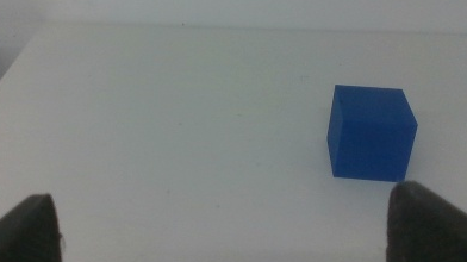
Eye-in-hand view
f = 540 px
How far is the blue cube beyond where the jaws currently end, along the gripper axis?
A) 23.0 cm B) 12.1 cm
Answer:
A
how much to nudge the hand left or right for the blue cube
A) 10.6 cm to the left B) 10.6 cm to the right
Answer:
B
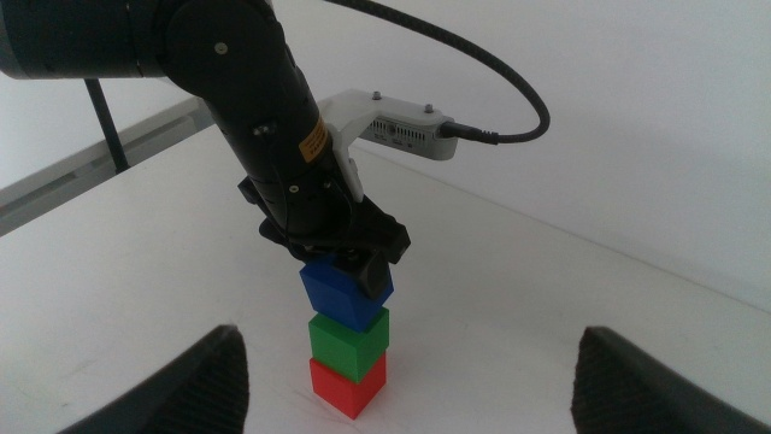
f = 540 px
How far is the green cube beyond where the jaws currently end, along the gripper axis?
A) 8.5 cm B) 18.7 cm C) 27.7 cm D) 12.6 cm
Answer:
C
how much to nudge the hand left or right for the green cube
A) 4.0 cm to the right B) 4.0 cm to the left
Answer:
B
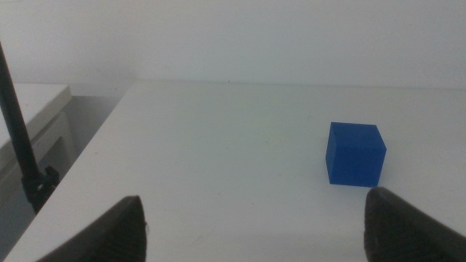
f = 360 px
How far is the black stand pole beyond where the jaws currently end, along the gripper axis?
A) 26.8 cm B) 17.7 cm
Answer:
A
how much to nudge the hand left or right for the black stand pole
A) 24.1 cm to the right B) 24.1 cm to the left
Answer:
B
